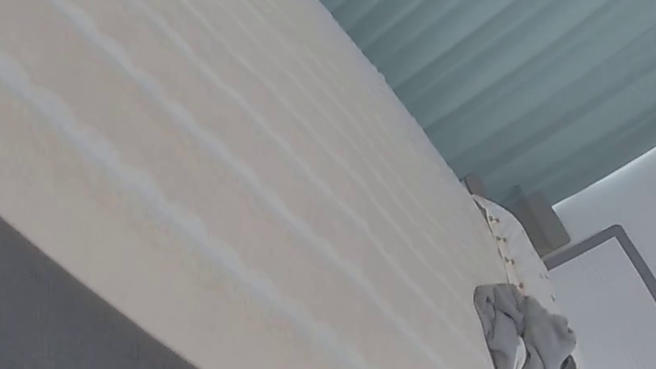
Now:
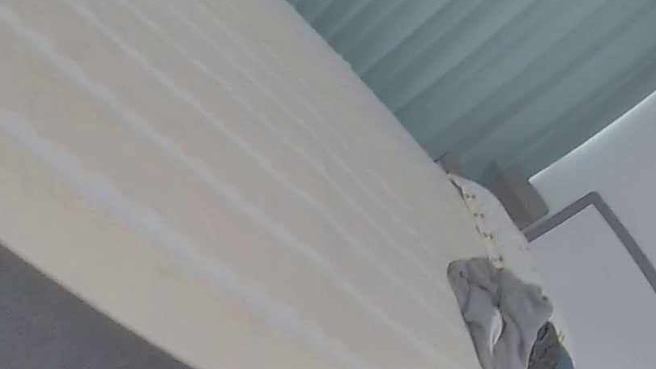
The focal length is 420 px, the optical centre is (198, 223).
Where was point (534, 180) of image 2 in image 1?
[557, 208]
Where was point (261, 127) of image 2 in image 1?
[301, 130]
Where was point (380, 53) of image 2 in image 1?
[413, 68]
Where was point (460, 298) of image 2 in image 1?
[485, 324]
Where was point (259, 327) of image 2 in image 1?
[297, 345]
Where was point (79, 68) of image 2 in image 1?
[120, 48]
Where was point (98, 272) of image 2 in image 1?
[131, 272]
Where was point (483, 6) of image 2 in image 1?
[520, 28]
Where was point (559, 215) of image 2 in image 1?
[580, 245]
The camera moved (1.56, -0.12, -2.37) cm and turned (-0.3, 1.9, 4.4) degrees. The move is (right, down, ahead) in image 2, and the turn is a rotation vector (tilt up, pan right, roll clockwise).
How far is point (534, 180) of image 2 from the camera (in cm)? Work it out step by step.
Match in image 1: (557, 208)
Lens distortion: too large to triangulate
Estimated depth ≈ 160.6 cm
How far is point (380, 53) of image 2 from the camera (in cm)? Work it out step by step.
Match in image 1: (413, 68)
Lens distortion: too large to triangulate
Estimated depth ≈ 145.1 cm
